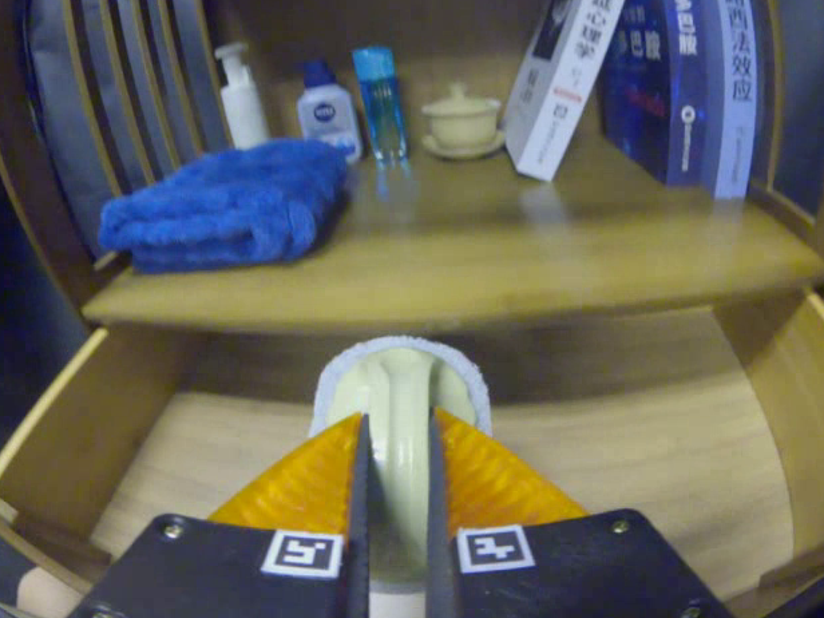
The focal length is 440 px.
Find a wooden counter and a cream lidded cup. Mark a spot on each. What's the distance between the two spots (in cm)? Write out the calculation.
Wooden counter: at (470, 269), depth: about 25.7 cm
Cream lidded cup: at (462, 119), depth: about 39.6 cm
Offset in the image plane: about 15.7 cm
Depth offset = 39.6 - 25.7 = 13.9 cm
Distance = sqrt(offset in the image plane^2 + depth offset^2) = sqrt(15.7^2 + 13.9^2) = 21.0 cm
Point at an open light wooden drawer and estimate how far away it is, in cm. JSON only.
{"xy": [724, 475], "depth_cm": 19.3}
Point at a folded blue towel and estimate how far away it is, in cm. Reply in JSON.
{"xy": [229, 206], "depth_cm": 27.8}
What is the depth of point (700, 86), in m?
0.261
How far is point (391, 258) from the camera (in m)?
0.284
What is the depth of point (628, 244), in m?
0.256
